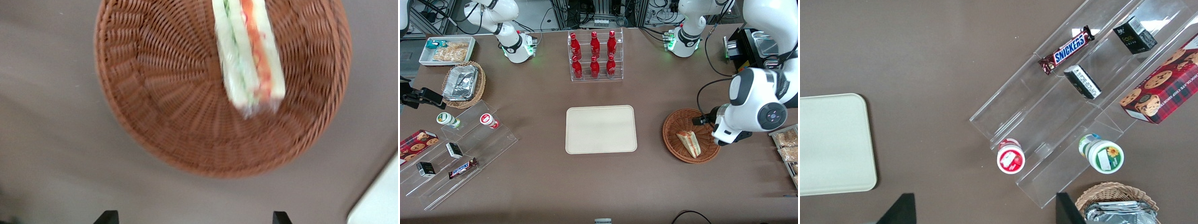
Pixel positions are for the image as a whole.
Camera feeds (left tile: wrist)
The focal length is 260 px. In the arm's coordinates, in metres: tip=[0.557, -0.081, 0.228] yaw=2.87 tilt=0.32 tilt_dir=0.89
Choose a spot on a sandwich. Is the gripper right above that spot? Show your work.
Sandwich: pixel (246, 46)
Spot straight below the gripper: (228, 98)
Offset right in the image ≈ 0.024 m
Offset up in the image ≈ 0.082 m
Image right, in the arm's axes = (cos(yaw), sin(yaw)) = (cos(2.87), sin(2.87)) = (-0.963, 0.268)
Image up, in the arm's axes = (-sin(yaw), cos(yaw)) = (-0.268, -0.963)
Move = offset right · image right + offset up · image up = 0.024 · (-0.963, 0.268) + 0.082 · (-0.268, -0.963) = (-0.045, -0.073) m
New position = tip + move = (0.557, -0.081) + (-0.045, -0.073) = (0.512, -0.154) m
Length of the move = √((-0.045)² + (-0.073)²) = 0.086 m
Lined up (within 0.02 m)? 0.086 ≥ 0.02, so no
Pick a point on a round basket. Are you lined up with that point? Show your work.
Round basket: pixel (183, 94)
Spot straight below the gripper: (228, 98)
Offset right in the image ≈ -0.064 m
Offset up in the image ≈ 0.003 m
Image right, in the arm's axes = (cos(yaw), sin(yaw)) = (cos(2.87), sin(2.87)) = (-0.963, 0.268)
Image up, in the arm's axes = (-sin(yaw), cos(yaw)) = (-0.268, -0.963)
Move = offset right · image right + offset up · image up = -0.064 · (-0.963, 0.268) + 0.003 · (-0.268, -0.963) = (0.061, -0.020) m
New position = tip + move = (0.557, -0.081) + (0.061, -0.020) = (0.618, -0.101) m
Length of the move = √(0.061² + (-0.020)²) = 0.064 m
Lined up (within 0.02 m)? 0.064 ≥ 0.02, so no
